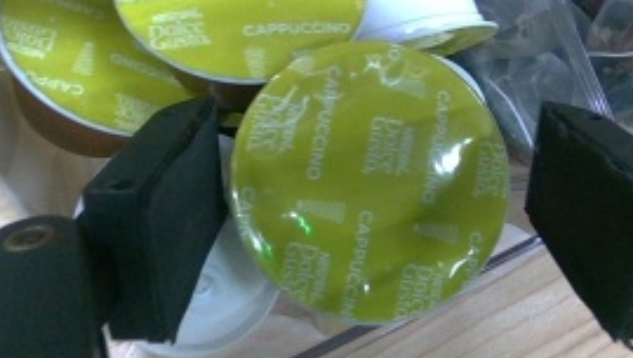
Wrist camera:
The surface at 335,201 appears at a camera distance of 9 centimeters.
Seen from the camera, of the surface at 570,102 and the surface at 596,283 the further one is the surface at 570,102.
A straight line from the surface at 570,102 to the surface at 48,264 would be 14 centimeters long.
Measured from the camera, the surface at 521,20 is 14 centimeters away.
